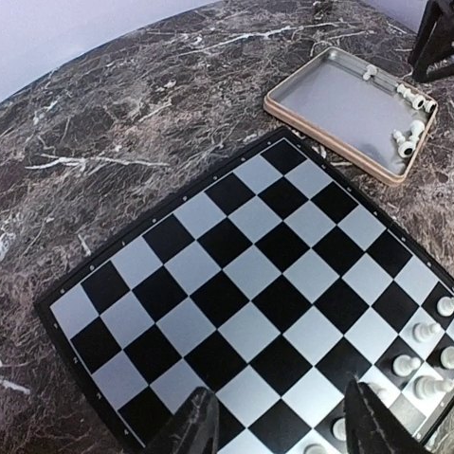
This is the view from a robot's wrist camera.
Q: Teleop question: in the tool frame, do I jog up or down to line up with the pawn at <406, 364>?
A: In gripper coordinates, the vertical direction toward the pawn at <406, 364> is down.
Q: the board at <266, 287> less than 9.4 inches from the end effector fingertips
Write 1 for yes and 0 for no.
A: 1
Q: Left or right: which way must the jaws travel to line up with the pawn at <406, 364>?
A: Pretty sure it's right.
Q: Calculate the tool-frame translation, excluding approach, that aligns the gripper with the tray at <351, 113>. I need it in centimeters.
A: Aligning the claw with the tray at <351, 113> in the end effector's frame takes 8.4 centimeters to the right and 6.5 centimeters up.
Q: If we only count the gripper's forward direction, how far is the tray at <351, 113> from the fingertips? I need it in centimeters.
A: Still 31.4 centimeters.
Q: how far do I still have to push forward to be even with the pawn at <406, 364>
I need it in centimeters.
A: 8.9 centimeters or so.
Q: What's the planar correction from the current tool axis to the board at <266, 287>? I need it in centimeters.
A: Go 0.9 centimeters to the left and 4.8 centimeters down.
